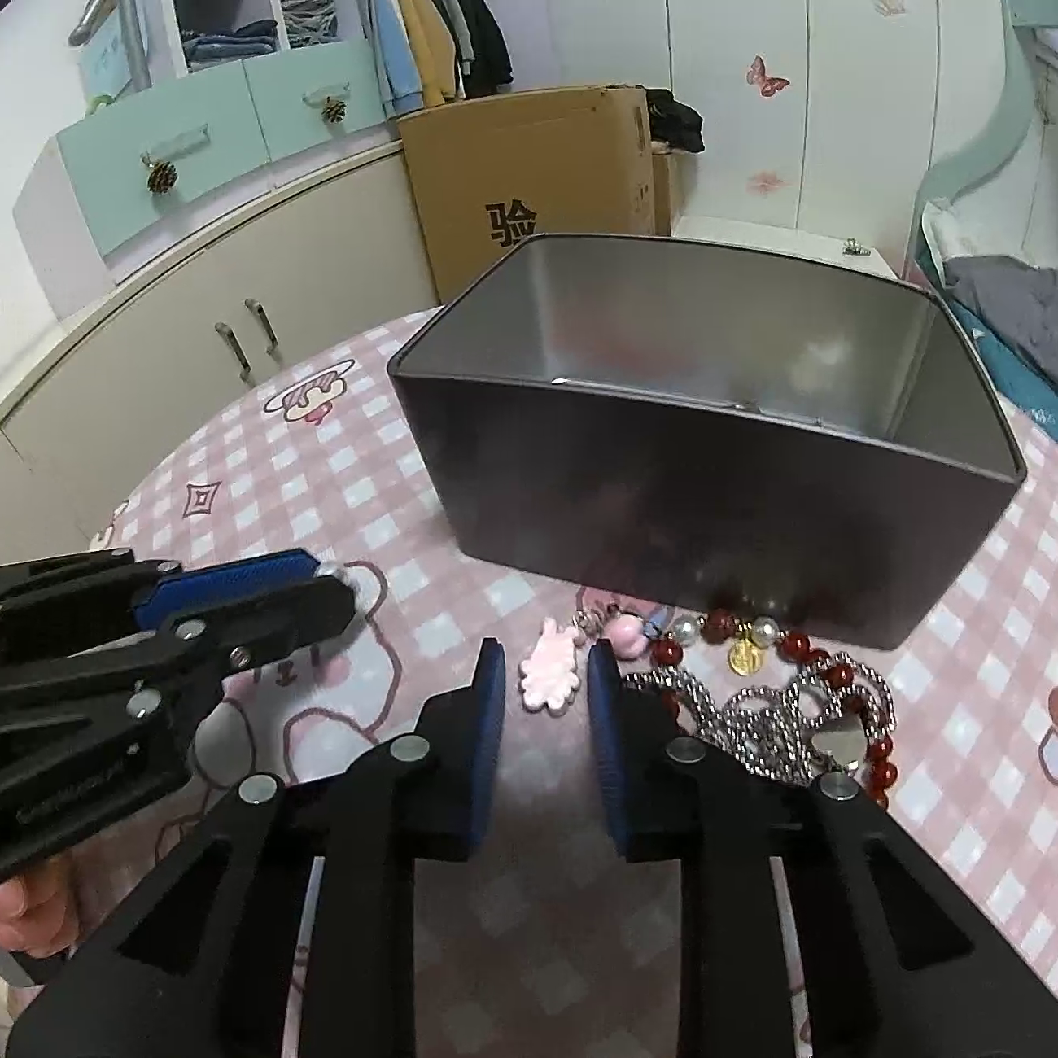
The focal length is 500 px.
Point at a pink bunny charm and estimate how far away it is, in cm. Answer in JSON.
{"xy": [552, 681], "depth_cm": 12.3}
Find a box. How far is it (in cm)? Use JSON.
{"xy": [669, 420], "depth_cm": 8.9}
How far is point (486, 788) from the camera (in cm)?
7.9
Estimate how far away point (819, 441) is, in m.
0.079
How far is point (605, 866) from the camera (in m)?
0.095
